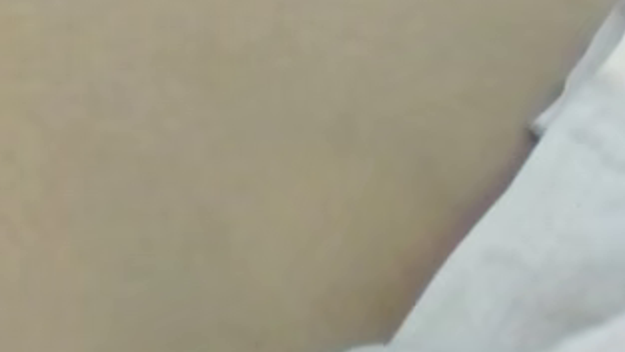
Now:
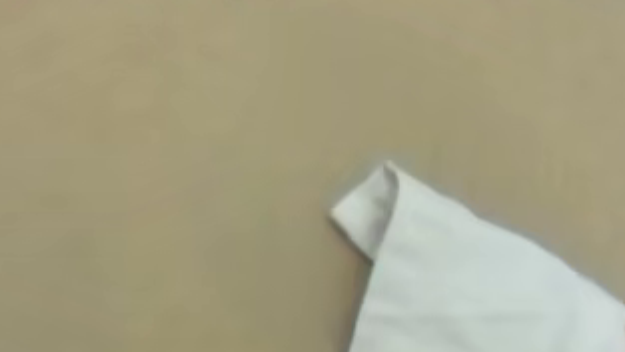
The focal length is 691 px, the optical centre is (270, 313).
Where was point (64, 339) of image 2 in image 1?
[193, 344]
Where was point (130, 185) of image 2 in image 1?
[250, 152]
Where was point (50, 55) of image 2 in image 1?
[133, 4]
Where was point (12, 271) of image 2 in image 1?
[124, 269]
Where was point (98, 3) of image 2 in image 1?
out of view
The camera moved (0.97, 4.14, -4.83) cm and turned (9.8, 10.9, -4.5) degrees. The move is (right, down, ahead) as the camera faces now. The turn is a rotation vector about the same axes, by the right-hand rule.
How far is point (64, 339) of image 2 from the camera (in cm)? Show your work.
In image 1: (193, 344)
Lens distortion: too large to triangulate
Estimated depth ~ 30.4 cm
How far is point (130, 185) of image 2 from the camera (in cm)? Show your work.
In image 1: (250, 152)
Lens distortion: small
Corrected for the turn = (250, 152) rotated by (-9.8, -10.9, 4.5) degrees = (126, 265)
Shift in y = 265 - 185 = 80 px
Pixels from centre = 265 - 313 = -48 px
Depth = (focal length * move down - pixels from centre * move ahead) / shift = (691 * 4.14 - (-48) * (-4.83)) / 80 = (2860.74 - 231.84) / 80 = 2628.9 / 80 = 32.9 cm
